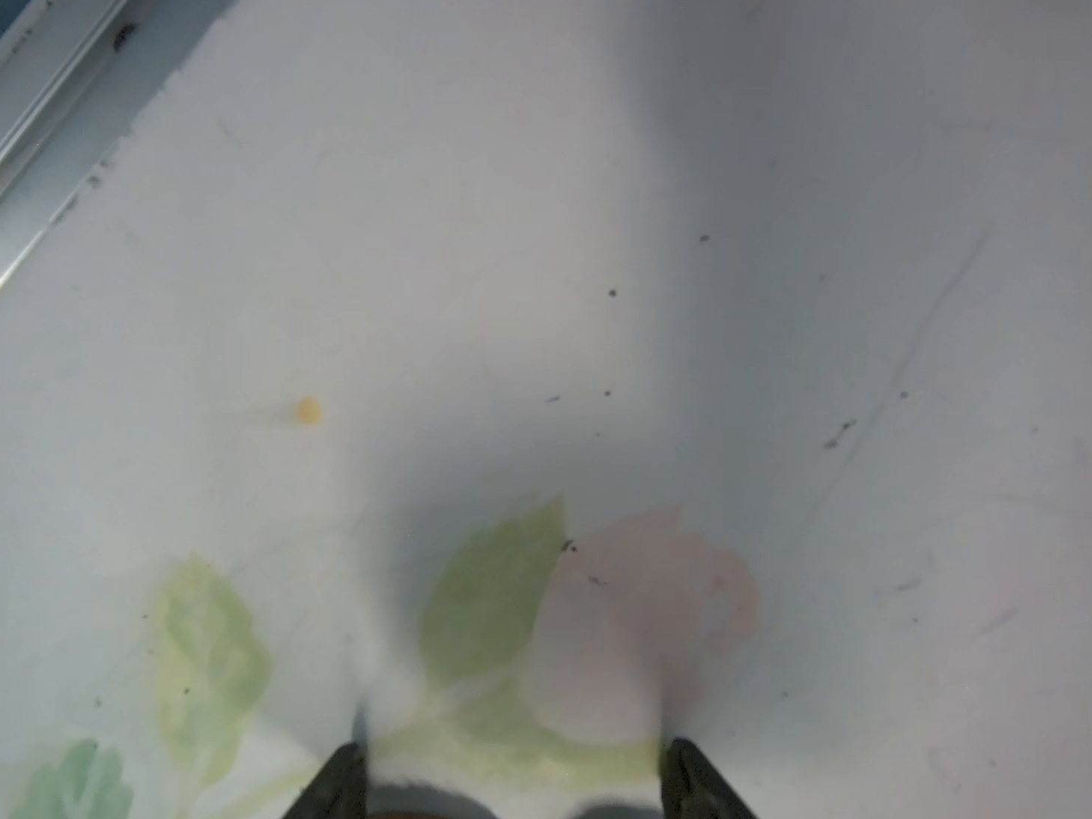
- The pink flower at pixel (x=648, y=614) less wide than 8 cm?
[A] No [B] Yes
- B
